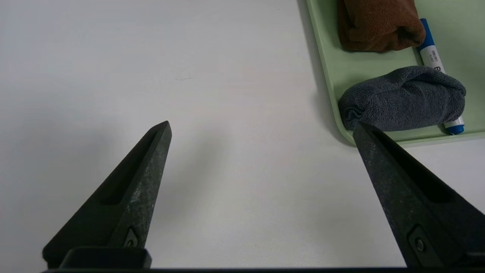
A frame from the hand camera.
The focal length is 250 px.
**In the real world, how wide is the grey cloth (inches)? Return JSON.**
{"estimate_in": 2.3}

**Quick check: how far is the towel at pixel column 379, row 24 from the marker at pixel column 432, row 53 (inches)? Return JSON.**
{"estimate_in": 4.0}

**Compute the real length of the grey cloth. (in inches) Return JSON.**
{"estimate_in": 4.8}

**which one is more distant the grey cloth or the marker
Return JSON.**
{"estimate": "marker"}

